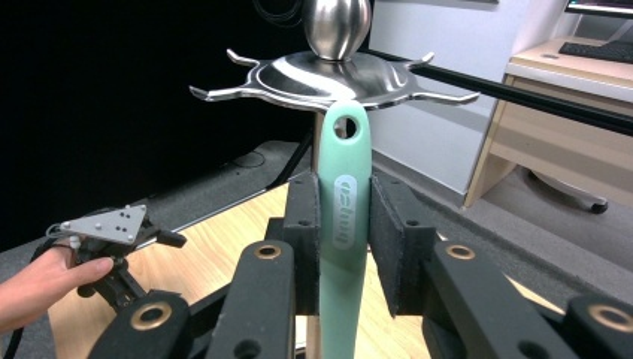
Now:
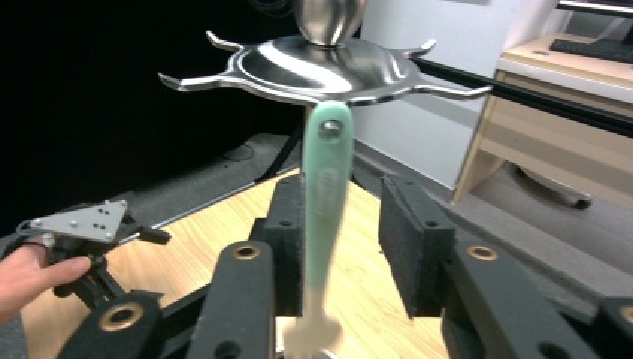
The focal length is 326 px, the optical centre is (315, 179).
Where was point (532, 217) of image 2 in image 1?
[545, 222]
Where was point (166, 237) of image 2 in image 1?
[182, 239]
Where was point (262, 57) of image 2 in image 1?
[276, 71]
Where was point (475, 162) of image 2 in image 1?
[486, 166]
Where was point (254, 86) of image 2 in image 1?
[270, 95]
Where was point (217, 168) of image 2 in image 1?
[228, 175]
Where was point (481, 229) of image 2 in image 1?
[493, 234]
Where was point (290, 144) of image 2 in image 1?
[300, 151]
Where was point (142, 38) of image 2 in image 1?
[157, 50]
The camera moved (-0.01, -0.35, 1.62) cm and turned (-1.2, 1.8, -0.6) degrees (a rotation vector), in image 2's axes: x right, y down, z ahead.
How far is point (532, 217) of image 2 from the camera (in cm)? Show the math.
Match in image 1: (545, 222)
Lens distortion: small
Without the rotation = (545, 222) rotated by (1.2, -1.8, 0.6) degrees = (529, 217)
Shift in x = 529 − 532 = -3 px, too small to triangulate
Estimated depth ≈ 158.2 cm
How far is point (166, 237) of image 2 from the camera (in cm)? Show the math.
Match in image 1: (182, 239)
Lens distortion: small
Without the rotation = (182, 239) rotated by (1.2, -1.8, 0.6) degrees = (170, 231)
Shift in y = 231 − 237 = -6 px, too small to triangulate
Estimated depth ≈ 46.7 cm
